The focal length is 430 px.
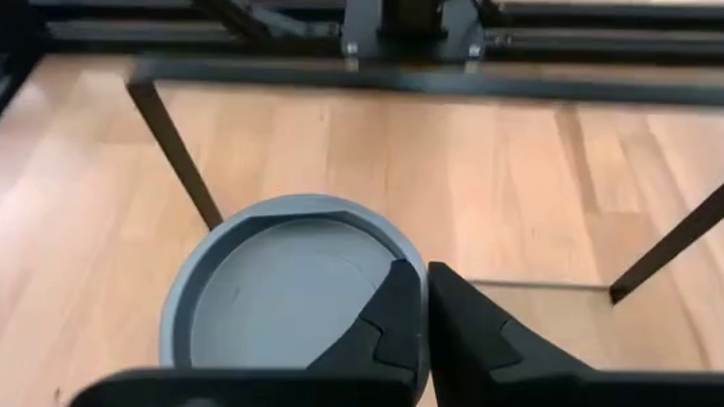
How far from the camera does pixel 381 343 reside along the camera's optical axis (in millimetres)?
65

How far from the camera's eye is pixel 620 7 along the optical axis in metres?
0.417

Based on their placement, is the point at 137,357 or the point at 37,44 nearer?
the point at 137,357

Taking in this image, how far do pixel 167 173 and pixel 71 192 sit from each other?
70 millimetres

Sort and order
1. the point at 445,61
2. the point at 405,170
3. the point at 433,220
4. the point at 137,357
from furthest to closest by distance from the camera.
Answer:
1. the point at 445,61
2. the point at 405,170
3. the point at 433,220
4. the point at 137,357

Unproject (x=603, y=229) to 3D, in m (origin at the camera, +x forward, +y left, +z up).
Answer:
(0.300, -0.172, -0.018)

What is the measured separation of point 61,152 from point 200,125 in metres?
0.109

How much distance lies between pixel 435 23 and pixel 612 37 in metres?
0.171

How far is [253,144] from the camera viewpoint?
1.162ft

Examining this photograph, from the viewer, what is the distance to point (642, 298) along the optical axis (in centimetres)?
27.0

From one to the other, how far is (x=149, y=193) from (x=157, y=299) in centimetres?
8.9

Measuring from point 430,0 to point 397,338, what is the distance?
359mm

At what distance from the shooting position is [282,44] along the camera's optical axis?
407 millimetres

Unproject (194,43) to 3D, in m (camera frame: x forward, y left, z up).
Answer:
(0.412, 0.155, 0.149)

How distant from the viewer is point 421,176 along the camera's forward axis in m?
0.331

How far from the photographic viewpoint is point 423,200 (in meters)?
0.319

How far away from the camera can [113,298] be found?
281 mm

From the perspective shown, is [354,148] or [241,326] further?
[354,148]

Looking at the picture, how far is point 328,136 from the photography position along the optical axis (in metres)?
0.357

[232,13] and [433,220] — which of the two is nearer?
[433,220]

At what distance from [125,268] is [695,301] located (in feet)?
1.228

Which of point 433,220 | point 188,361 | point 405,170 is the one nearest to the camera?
point 188,361

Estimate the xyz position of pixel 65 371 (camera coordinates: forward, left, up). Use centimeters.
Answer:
(25.5, 17.3, -9.9)
